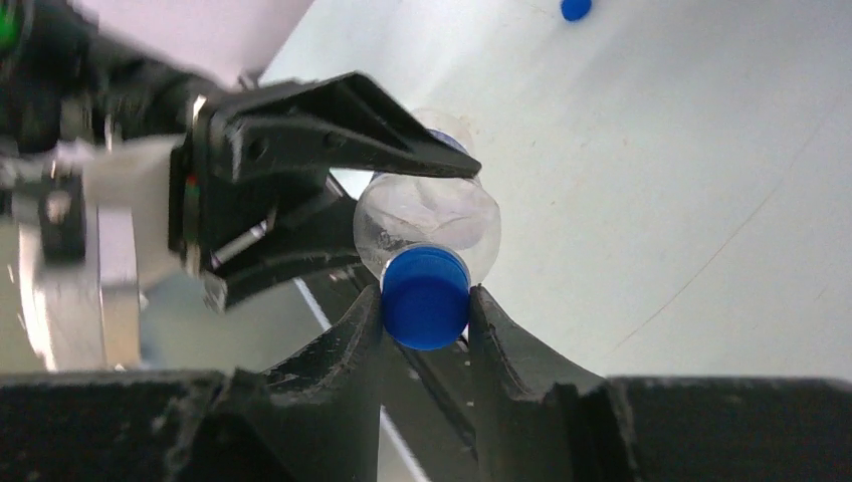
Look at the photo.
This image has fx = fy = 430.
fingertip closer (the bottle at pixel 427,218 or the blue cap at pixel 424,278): the blue cap
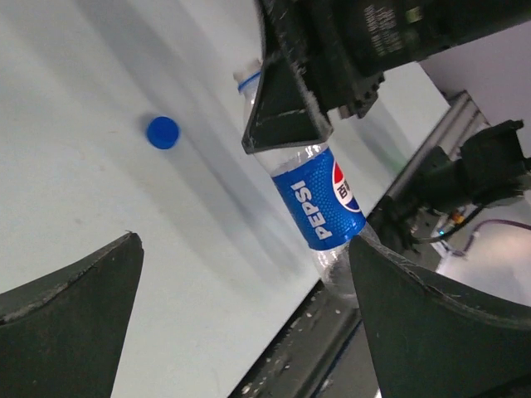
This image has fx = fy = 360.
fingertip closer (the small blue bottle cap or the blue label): the blue label
